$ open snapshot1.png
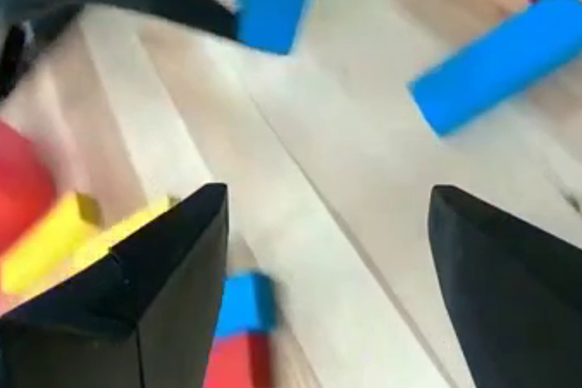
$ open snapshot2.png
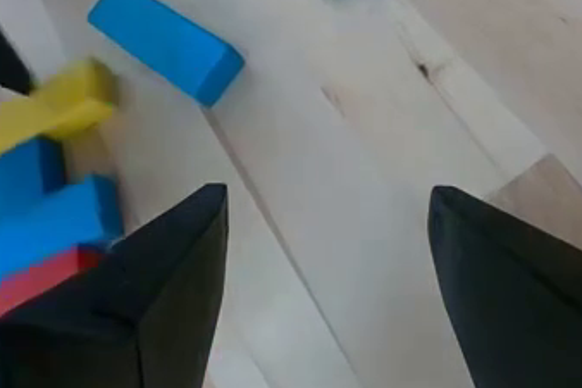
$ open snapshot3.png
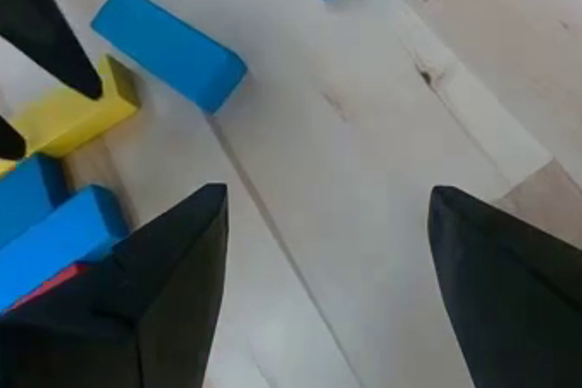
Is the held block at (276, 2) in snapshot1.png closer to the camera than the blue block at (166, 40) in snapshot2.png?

Yep.

